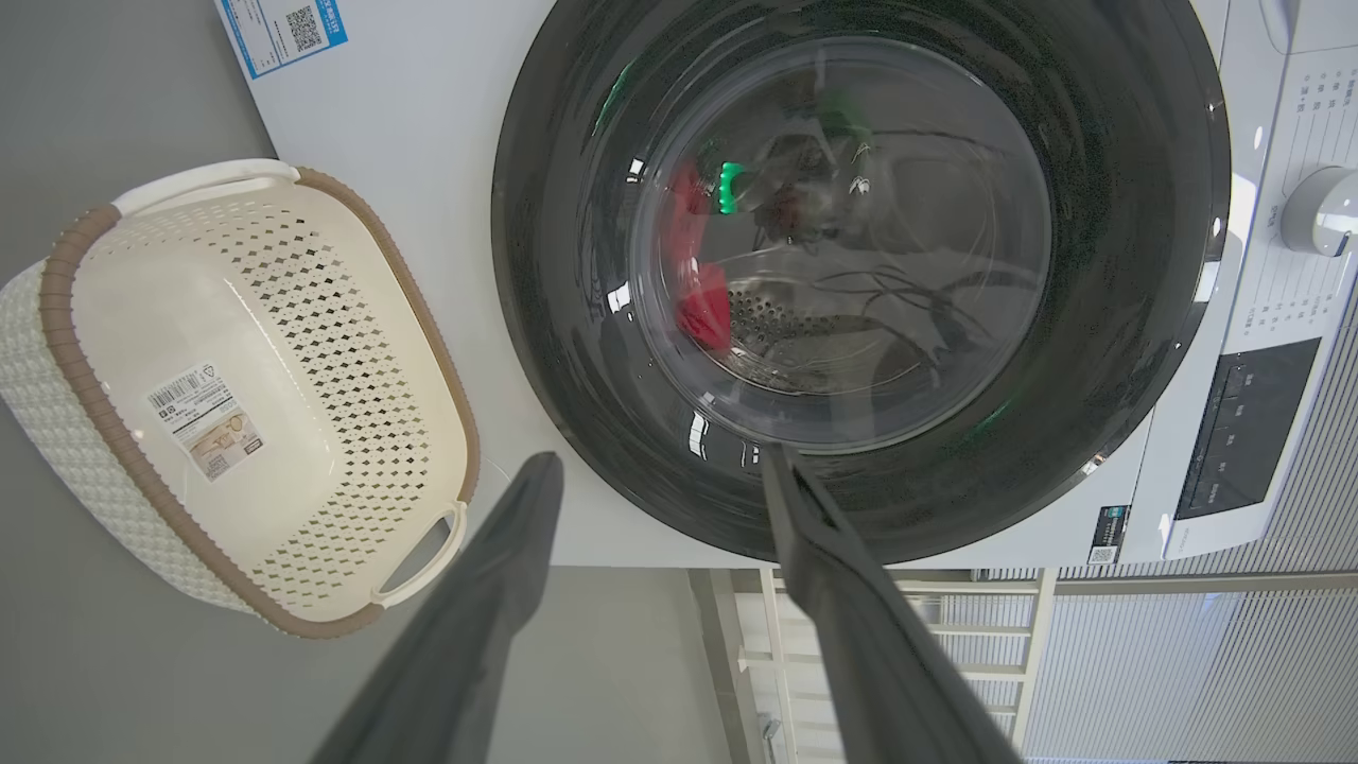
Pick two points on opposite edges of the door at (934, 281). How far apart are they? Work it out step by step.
Physical span: about 43.4 cm
Opposite edges: (498, 281), (1197, 281)
Span in the image = 1197 - 498 = 699 px
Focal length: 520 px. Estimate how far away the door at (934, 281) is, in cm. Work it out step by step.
Depth = focal length * physical span / span in the image = 520 * 43.4 / 699 = 32.3 cm
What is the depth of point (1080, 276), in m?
0.31
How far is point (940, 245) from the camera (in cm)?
36.2
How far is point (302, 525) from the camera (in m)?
0.40
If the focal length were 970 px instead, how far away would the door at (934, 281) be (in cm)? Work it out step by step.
Depth = focal length * physical span / span in the image = 970 * 43.4 / 699 = 60.2 cm
